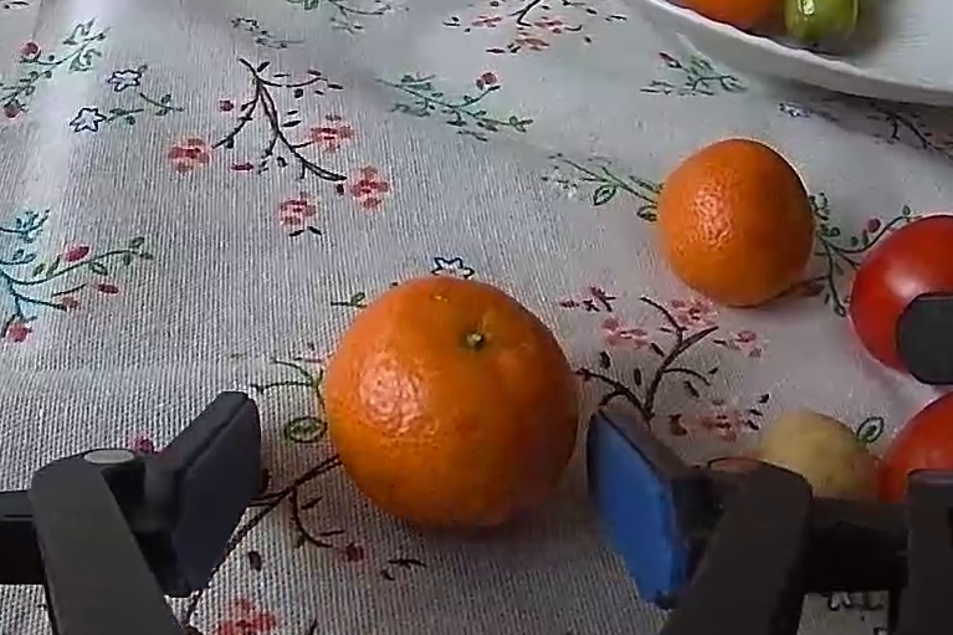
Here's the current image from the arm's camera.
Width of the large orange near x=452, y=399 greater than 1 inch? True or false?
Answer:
true
